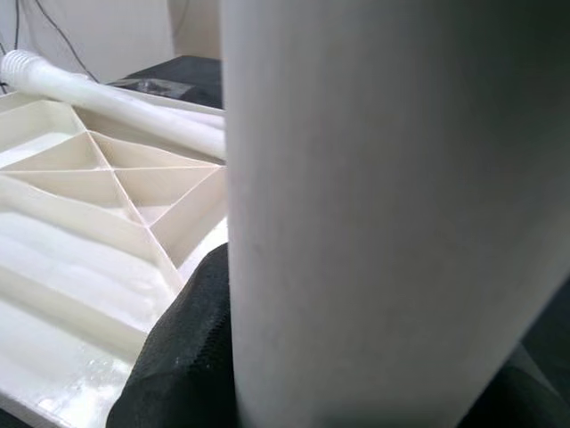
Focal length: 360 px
Find the distance between the spot at (x=265, y=100) and the camera. Measure in cm. No need to be exact. Format: JSON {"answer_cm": 5}
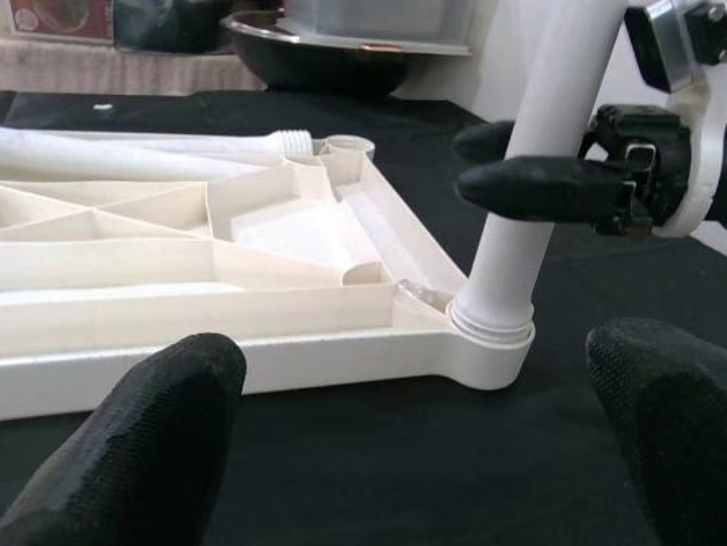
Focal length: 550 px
Find the distance between the spot at (x=46, y=435) and the camera. Measure in cm. No need to be exact. Format: JSON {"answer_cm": 27}
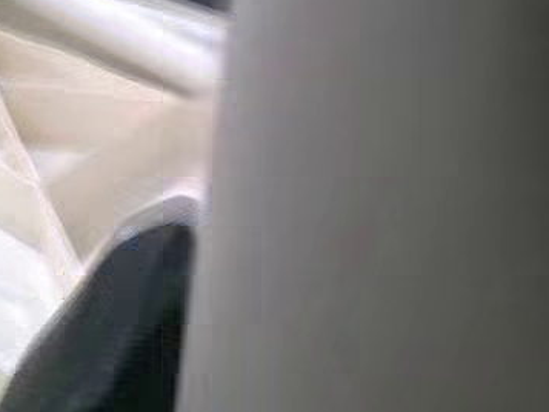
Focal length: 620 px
Find the distance between the spot at (x=303, y=279) and the camera. Measure in cm. No need to be exact. Format: JSON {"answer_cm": 6}
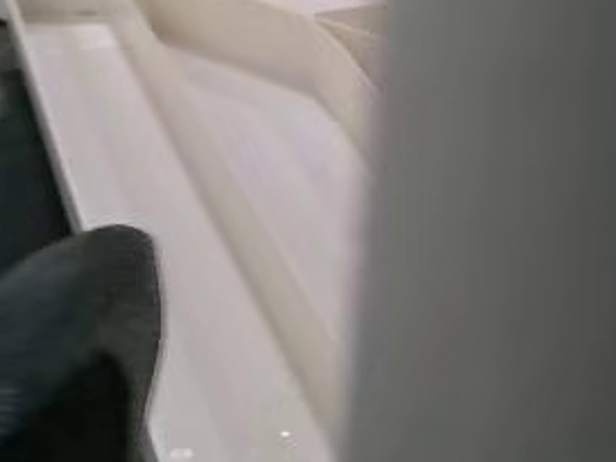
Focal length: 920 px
Find the distance between the spot at (x=55, y=397) and the camera. Measure in cm. No need to be exact. Format: JSON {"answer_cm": 7}
